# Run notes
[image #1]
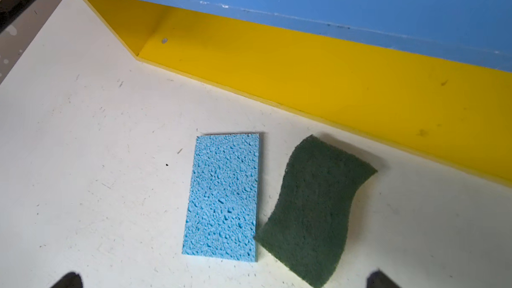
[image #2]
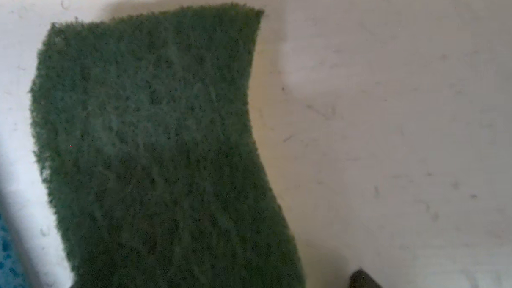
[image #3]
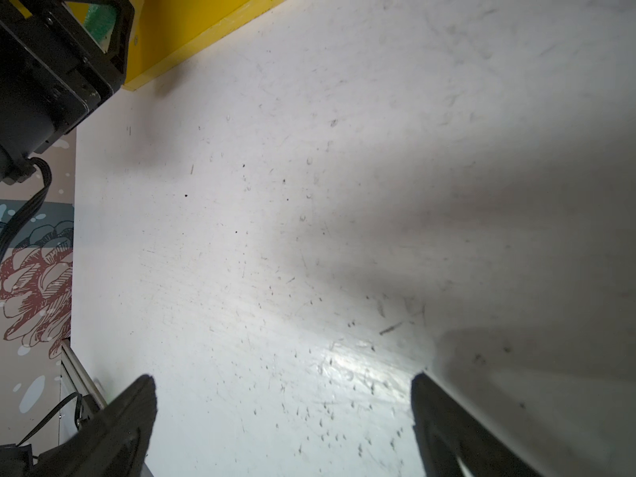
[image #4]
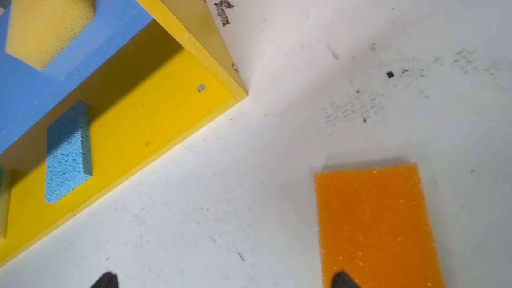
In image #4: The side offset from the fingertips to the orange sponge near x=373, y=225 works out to 9.8 centimetres right.
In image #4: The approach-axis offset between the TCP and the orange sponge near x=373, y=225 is 7.9 centimetres.
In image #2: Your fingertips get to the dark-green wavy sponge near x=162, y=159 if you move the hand 1.8 centimetres left, 4.5 centimetres up and 0.4 centimetres forward.
